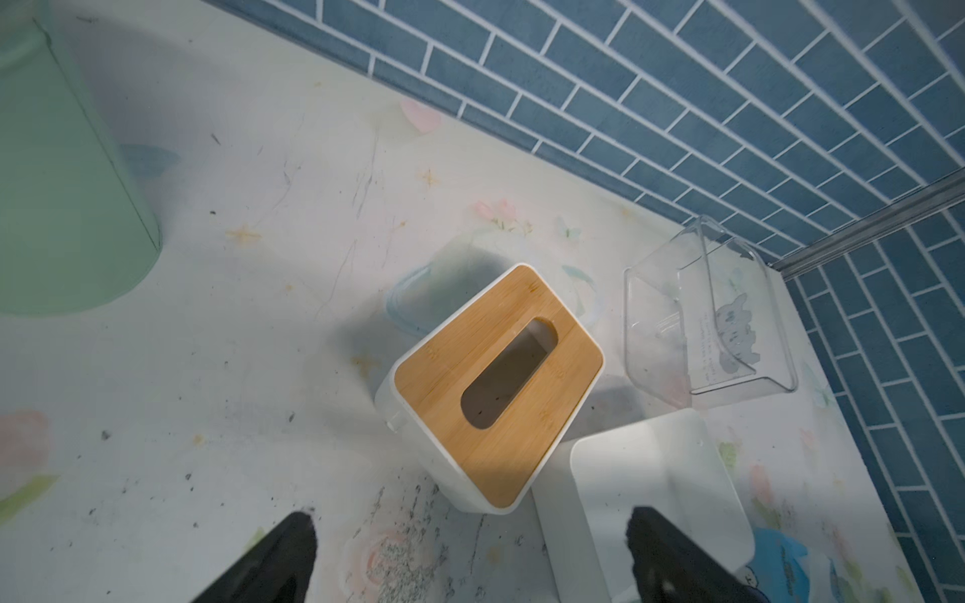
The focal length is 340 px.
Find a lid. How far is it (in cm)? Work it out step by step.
Position in the image: (470, 371)
Edge pixels: (452, 316), (557, 439)
Apparent size = sqrt((557 - 452)^2 + (439 - 316)^2) = 162 px
True size ≈ 11.5 cm
Depth = focal length * true size / apparent size = 340 * 11.5 / 162 = 24.1 cm
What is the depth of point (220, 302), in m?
0.245
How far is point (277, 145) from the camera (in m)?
0.314
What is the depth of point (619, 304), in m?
0.441
